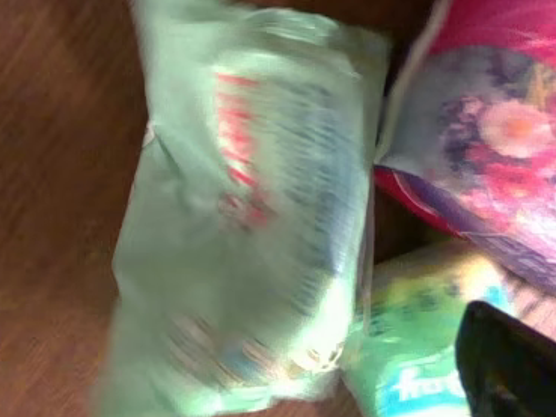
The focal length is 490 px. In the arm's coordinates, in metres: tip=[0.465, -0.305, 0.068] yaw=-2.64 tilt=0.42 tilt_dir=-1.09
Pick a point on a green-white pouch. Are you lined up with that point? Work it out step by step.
Green-white pouch: at (237, 255)
Where the gripper would land: (212, 264)
Gap right in the image: about 0.006 m
Gap up in the image: about 0.003 m
Image right, in the arm's axes = (cos(yaw), sin(yaw)) = (cos(-2.64), sin(-2.64)) = (-0.877, -0.481)
Image up, in the arm's axes = (-sin(yaw), cos(yaw)) = (0.481, -0.877)
Move = gap right * image right + gap up * image up = 0.006 * (-0.877, -0.481) + 0.003 * (0.481, -0.877) = (-0.004, -0.006) m
New position = tip + move = (0.465, -0.305) + (-0.004, -0.006) = (0.461, -0.311) m
Length of the move = sqrt((-0.004)^2 + (-0.006)^2) = 0.007 m
Lined up (within 0.02 m)? 0.007 < 0.02, so yes
